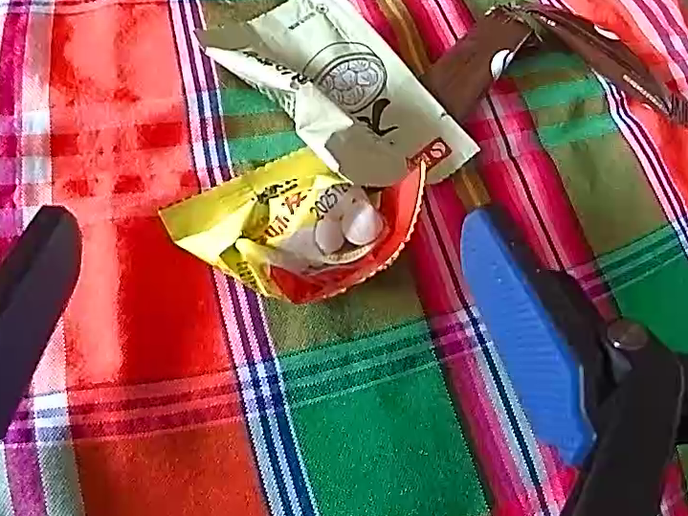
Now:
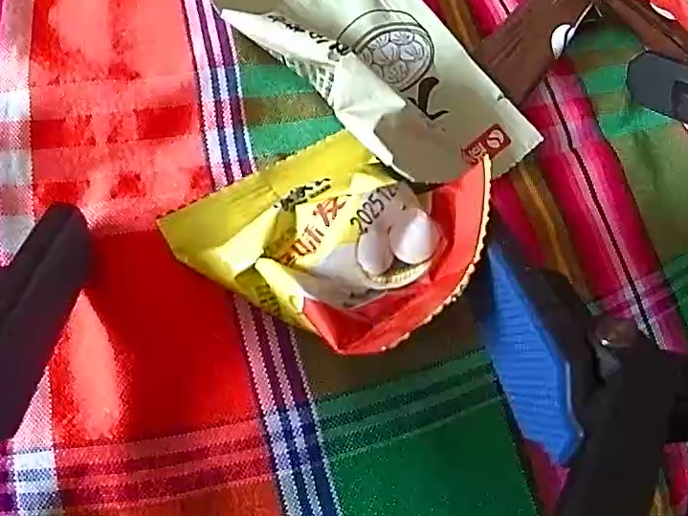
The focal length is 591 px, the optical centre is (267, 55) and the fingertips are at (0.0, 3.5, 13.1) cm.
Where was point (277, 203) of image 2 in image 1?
[254, 197]
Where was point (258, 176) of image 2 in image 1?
[240, 180]
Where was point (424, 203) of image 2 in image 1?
[373, 199]
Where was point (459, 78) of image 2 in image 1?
[407, 99]
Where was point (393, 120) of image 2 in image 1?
[343, 136]
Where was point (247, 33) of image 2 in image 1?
[226, 66]
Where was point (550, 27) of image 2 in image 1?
[491, 52]
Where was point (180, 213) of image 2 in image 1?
[174, 207]
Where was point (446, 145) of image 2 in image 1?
[389, 156]
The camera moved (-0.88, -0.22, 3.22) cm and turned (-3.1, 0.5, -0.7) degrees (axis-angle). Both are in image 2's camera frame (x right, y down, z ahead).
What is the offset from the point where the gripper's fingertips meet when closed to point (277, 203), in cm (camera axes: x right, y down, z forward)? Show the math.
Same point in image 1: (254, 197)
Lens distortion: small
With the camera's turn undone = (254, 197) rotated by (3.1, -0.5, 0.7) degrees = (247, 163)
Disparity in y = 163 - 203 = -40 px
Pixels from centre = 163 - 55 = 108 px
Depth = (focal length * move down - pixels from centre * move ahead) / disparity = (591 * (-0.22) - 108 * 3.22) / (-40) = (-130.02 - 347.76) / (-40) = -477.78 / (-40) = 11.9 cm
Right of the camera = (x - centre x) * depth / focal length = (277 - 267) * 11.9 / 591 = 0.2 cm
Down from the camera = (y - centre y) * depth / focal length = (203 - 55) * 11.9 / 591 = 3.0 cm
From the fingertips = (right, down, depth) - fingertips = (0.2, 3.0, 11.9) - (0.0, 3.5, 13.1) = (0.2, -0.5, -1.2) cm
Is that point where the fingertips would close? yes
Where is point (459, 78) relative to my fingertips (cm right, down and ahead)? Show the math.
Same point in image 1: (407, 99)
Lens distortion: too large to triangulate
Estimated depth ~ 15.1 cm
Right of the camera ~ 5.1 cm
Down from the camera ~ 0.6 cm
From the fingertips = (right, down, depth) - fingertips = (5.1, 0.6, 15.1) - (0.0, 3.5, 13.1) = (5.1, -2.9, 2.0) cm
Is that point where the fingertips would close? no
